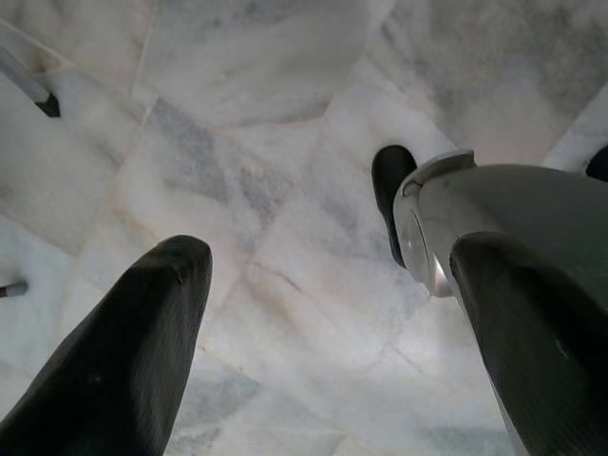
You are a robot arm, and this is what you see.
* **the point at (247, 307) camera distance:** 67.9 cm
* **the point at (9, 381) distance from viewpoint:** 78.5 cm
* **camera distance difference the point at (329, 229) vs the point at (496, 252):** 54.8 cm
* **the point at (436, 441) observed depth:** 69.6 cm
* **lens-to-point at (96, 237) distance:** 68.6 cm
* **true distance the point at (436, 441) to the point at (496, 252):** 74.2 cm
